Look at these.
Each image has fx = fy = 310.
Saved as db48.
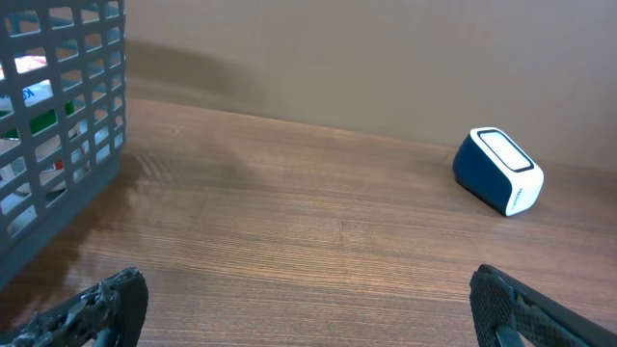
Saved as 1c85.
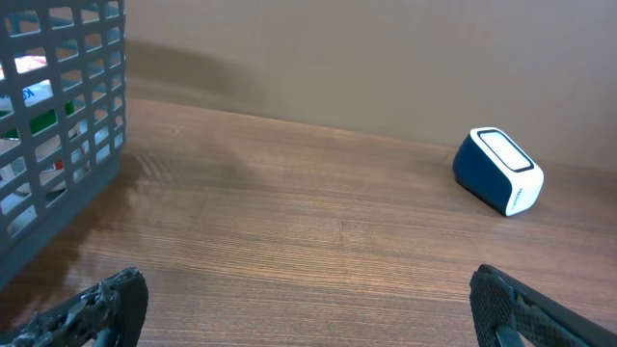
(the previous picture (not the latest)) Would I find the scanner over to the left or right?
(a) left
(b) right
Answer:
(b) right
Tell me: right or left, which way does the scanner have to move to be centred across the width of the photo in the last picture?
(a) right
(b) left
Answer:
(b) left
